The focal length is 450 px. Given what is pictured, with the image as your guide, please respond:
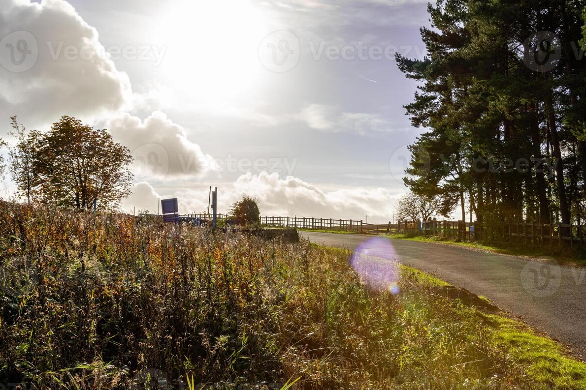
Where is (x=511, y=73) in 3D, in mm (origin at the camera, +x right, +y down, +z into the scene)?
(11224, -6229, 22210)

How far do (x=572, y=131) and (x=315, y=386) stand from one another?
18.3 m

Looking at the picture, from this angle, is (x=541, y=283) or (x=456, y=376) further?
(x=541, y=283)

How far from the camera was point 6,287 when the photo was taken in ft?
15.8

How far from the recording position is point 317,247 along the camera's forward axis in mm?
18528

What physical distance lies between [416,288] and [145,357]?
665 centimetres

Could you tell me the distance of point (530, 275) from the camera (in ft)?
43.4

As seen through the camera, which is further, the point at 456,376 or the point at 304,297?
the point at 304,297

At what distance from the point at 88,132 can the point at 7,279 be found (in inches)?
1094

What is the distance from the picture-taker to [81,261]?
566 centimetres

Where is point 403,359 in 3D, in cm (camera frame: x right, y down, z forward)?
(145, 215, 584)

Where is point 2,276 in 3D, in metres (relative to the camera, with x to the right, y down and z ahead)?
(-3.07, 0.86, 4.91)

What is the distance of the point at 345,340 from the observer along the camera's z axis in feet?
19.7

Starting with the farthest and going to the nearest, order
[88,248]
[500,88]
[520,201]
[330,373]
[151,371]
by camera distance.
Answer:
[520,201] → [500,88] → [88,248] → [330,373] → [151,371]

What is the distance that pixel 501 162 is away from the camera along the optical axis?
23.8m

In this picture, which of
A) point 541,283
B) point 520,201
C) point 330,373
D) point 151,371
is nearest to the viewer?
point 151,371

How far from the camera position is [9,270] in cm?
507

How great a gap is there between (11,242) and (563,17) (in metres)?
24.5

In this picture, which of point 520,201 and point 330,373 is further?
point 520,201

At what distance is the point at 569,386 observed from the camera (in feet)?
17.3

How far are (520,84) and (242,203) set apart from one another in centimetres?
1527

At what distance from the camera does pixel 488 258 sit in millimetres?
17541

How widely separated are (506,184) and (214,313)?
25083mm
